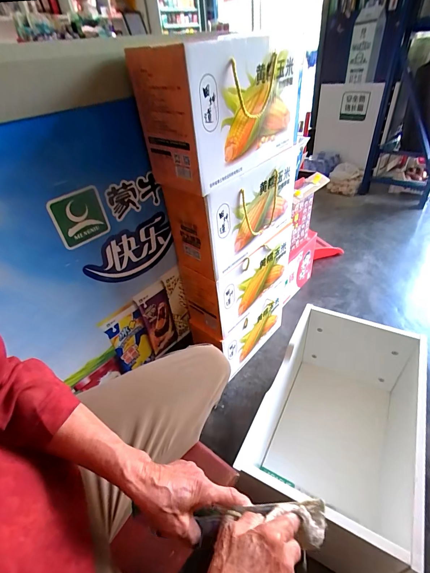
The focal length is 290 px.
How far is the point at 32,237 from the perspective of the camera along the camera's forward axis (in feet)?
1.571

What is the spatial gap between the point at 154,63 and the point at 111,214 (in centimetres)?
26.6

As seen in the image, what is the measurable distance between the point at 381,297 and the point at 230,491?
39.95 inches

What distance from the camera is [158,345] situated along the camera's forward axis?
0.831m

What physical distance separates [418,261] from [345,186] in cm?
65.6

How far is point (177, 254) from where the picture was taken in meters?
0.740

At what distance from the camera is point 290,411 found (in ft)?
3.166

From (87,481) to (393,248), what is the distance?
4.885 ft

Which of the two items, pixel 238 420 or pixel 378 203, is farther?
pixel 378 203

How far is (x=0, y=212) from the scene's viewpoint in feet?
1.426

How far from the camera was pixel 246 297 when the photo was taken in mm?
813

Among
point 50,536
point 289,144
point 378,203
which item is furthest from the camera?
point 378,203

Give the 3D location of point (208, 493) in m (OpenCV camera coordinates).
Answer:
(-0.008, 0.238, 0.331)

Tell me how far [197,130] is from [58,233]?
29.9 centimetres

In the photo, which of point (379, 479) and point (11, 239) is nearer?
point (11, 239)

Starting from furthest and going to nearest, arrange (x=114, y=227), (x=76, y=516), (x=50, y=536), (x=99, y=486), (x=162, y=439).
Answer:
(x=114, y=227) > (x=162, y=439) > (x=99, y=486) > (x=76, y=516) > (x=50, y=536)

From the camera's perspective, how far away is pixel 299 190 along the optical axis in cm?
87.8

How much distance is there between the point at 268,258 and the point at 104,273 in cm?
43.7

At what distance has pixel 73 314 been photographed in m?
0.597

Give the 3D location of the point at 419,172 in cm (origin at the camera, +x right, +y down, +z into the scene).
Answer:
(123.6, -69.2, 174.1)

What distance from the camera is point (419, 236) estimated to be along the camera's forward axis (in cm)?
148.6

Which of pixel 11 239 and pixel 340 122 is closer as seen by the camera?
pixel 11 239

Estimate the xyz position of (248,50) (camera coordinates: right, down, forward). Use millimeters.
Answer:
(55, -382, 466)
